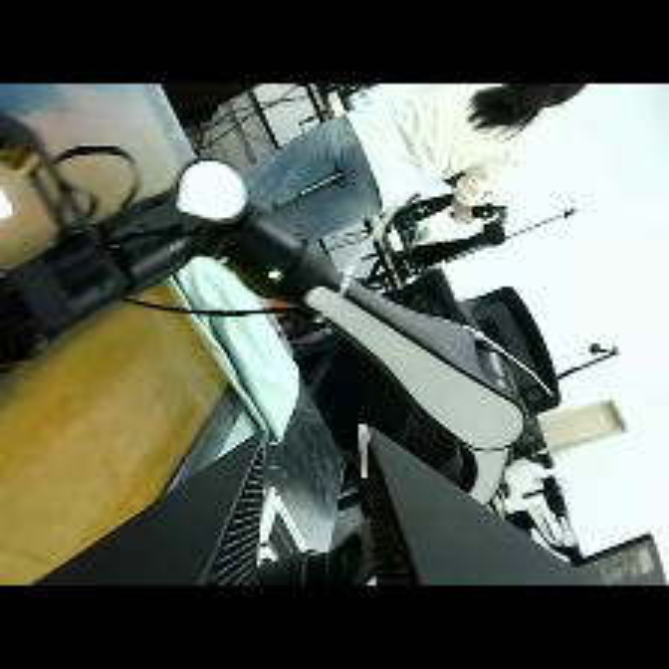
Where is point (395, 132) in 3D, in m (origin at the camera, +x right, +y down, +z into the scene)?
(0.220, -0.559, 1.878)

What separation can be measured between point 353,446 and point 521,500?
6.496 feet

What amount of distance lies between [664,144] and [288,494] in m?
4.014

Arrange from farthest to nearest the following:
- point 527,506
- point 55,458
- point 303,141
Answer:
point 527,506, point 303,141, point 55,458

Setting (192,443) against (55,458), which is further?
(192,443)

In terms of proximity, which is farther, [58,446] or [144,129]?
[144,129]

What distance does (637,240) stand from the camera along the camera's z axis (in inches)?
167.29

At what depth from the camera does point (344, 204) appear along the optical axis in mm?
2032

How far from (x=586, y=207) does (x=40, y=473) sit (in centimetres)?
427.6

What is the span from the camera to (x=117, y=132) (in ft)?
3.004

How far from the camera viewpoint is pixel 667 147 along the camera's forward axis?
4166 mm

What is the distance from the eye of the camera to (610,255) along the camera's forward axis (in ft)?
14.058

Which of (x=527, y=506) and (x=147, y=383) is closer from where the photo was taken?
(x=147, y=383)

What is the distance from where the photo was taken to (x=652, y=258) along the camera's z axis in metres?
4.230

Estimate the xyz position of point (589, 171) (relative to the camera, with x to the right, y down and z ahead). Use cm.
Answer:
(165.8, -104.1, 427.7)

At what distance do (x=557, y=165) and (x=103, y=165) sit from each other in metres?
3.970

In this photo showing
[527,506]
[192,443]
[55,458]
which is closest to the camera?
[55,458]

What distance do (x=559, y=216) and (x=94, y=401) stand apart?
13.502 feet

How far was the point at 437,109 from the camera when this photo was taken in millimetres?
1842

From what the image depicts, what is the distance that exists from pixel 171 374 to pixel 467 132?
1305 mm

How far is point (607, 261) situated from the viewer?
4288mm

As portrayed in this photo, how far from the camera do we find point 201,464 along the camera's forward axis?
0.823m

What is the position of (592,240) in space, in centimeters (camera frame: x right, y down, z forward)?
(168.7, -63.5, 430.6)
